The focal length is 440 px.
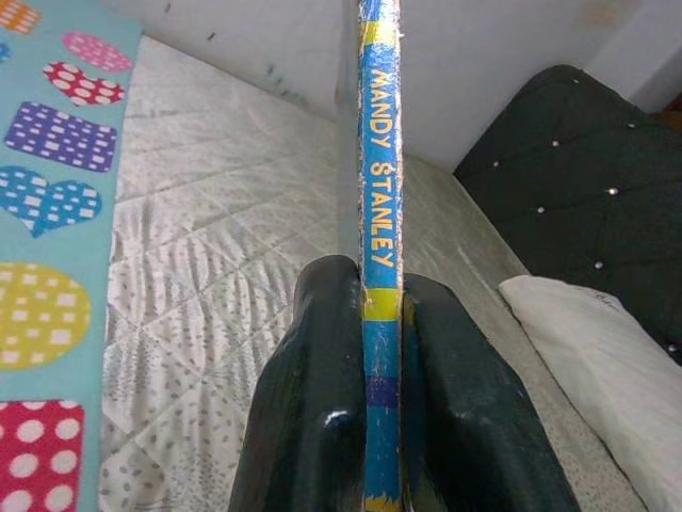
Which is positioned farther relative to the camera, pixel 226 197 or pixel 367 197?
pixel 226 197

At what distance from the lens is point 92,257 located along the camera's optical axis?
0.519m

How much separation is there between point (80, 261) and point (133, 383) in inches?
6.64

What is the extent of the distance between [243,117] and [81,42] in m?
0.343

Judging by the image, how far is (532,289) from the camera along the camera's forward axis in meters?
1.078

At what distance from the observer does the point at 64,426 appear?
37.9cm

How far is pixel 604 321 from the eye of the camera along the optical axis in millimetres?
996

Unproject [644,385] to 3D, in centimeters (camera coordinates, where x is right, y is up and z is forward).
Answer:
(60.7, -26.6, 87.7)

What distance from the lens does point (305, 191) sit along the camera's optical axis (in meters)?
0.941

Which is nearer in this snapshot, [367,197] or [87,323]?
[367,197]

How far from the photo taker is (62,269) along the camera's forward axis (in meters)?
0.486

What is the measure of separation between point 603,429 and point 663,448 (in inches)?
3.97

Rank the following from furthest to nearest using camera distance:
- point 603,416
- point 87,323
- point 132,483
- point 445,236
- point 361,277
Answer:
point 445,236 → point 603,416 → point 87,323 → point 132,483 → point 361,277

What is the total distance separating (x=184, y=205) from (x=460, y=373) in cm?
68.2

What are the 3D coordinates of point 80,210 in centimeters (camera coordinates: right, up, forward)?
(-34.3, 5.7, 56.1)

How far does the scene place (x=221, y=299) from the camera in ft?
1.913

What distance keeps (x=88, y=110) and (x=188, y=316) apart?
17.02 inches

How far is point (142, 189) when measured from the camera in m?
0.654

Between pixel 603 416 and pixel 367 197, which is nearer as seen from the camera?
pixel 367 197

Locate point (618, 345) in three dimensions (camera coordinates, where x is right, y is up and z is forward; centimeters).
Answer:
(60.0, -19.9, 94.7)

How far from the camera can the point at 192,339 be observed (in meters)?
0.513

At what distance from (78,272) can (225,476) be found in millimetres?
281

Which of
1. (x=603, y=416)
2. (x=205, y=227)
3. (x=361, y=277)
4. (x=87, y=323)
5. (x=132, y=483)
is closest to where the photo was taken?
(x=361, y=277)
